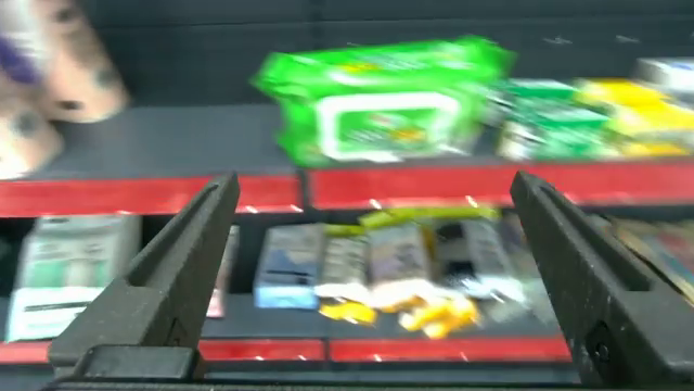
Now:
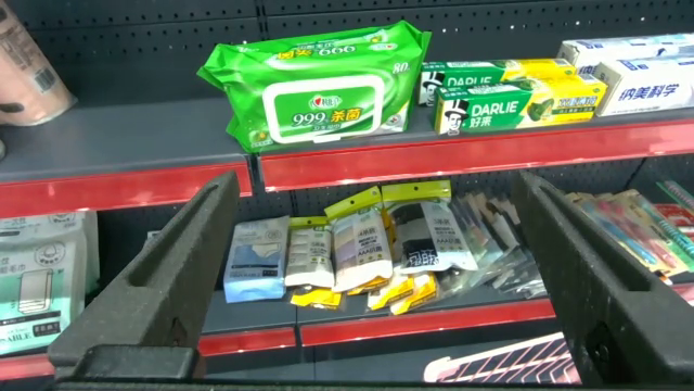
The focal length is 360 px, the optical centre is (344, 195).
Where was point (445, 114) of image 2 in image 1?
[511, 138]
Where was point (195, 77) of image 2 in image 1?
[248, 84]
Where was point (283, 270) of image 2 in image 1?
[317, 280]
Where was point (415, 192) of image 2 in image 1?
[461, 210]
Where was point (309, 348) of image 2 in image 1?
[339, 364]
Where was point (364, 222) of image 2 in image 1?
[404, 236]
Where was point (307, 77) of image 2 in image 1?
[368, 92]
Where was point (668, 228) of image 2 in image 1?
out of view
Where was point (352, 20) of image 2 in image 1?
[409, 29]
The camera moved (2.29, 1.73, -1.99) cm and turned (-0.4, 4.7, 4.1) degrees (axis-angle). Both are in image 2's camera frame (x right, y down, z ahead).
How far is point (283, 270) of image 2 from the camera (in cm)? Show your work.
In image 1: (317, 280)
Lens distortion: small
With the camera's turn undone = (317, 280) rotated by (0.4, -4.7, -4.1) degrees = (293, 281)
Parallax in y = 281 - 270 = 11 px
Pixels from centre = 281 - 195 = 86 px
Depth = (focal length · move down - pixels from centre · move ahead) / parallax = (360 · 1.73 - 86 · (-1.99)) / 11 = (622.8 - (-171.14)) / 11 = 793.94 / 11 = 72.2 cm
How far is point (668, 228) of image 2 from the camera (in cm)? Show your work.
In image 1: out of view, so can't triangulate
Depth by eye ≈ 91.1 cm
